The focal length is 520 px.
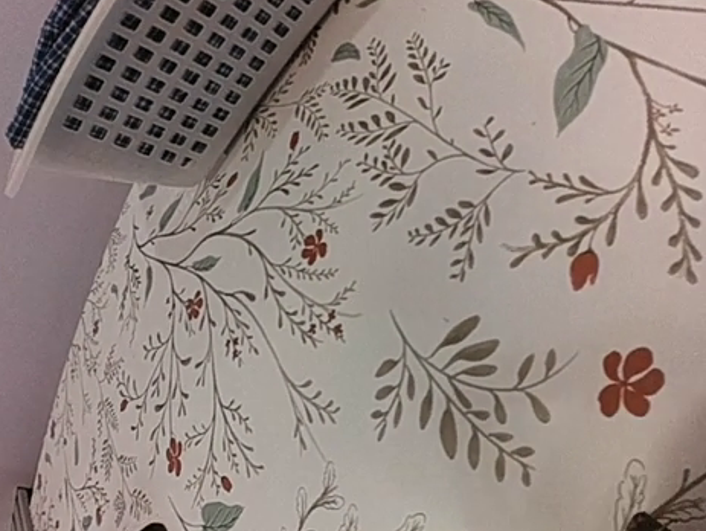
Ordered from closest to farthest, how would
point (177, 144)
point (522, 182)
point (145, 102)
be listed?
point (522, 182)
point (145, 102)
point (177, 144)

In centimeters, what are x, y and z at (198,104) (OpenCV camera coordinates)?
(-7.7, -8.0, 24.3)

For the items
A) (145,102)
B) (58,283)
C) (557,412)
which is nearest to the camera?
(557,412)

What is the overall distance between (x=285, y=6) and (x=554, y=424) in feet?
0.708

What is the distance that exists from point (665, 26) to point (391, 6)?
0.132m

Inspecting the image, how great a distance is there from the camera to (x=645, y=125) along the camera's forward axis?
120 mm

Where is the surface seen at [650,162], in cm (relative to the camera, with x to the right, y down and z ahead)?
(7.5, -2.7, 11.6)

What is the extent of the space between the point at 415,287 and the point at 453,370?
0.030 metres

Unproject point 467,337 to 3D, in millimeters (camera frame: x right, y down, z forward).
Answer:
(32, 20, 140)

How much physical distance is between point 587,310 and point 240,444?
14.4 centimetres

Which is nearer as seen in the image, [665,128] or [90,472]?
[665,128]

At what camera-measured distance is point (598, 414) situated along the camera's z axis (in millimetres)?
108

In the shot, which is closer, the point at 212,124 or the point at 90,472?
the point at 212,124

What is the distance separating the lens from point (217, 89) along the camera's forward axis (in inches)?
9.53

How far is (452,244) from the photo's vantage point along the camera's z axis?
6.07 inches

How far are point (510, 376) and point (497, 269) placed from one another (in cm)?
3.0

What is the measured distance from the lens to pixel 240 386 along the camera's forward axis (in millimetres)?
208

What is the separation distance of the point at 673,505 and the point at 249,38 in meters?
0.246

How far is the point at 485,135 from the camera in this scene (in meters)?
0.158

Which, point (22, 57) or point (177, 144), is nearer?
point (177, 144)

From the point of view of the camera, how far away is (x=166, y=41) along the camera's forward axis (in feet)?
0.679

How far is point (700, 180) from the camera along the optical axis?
105 millimetres

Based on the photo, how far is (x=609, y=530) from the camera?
9.6cm
